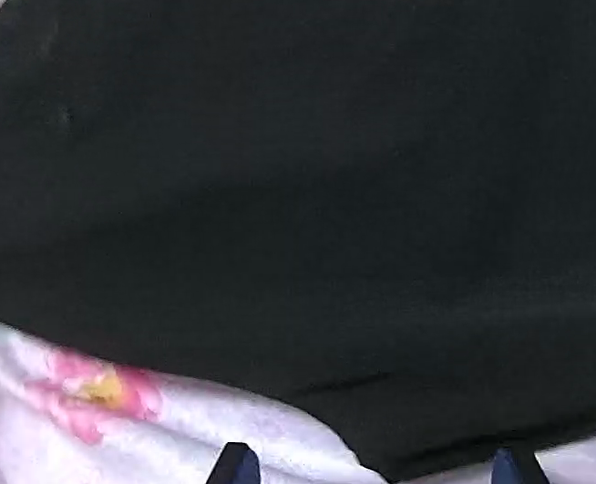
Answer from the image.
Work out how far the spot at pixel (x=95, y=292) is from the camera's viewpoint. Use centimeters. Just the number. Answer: 22.9
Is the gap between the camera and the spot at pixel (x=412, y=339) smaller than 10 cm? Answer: No
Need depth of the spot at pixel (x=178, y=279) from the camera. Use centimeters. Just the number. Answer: 20.7
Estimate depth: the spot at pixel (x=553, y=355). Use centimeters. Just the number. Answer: 14.3
